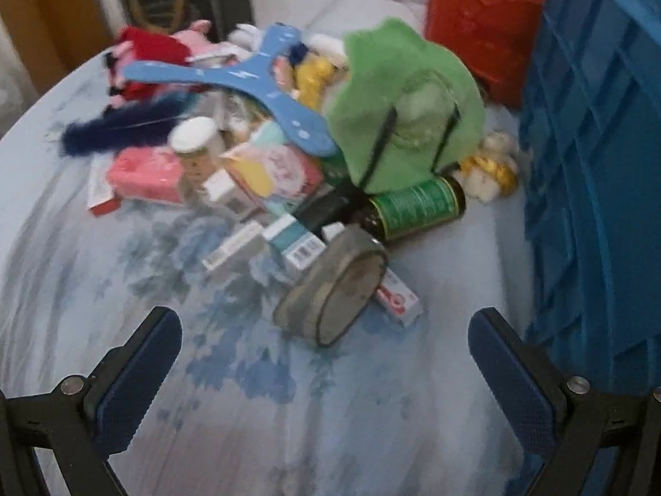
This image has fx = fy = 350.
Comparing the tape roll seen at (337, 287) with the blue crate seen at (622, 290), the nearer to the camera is the blue crate.
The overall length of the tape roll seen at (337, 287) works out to 10 cm.
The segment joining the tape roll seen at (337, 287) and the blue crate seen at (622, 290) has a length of 19 cm.
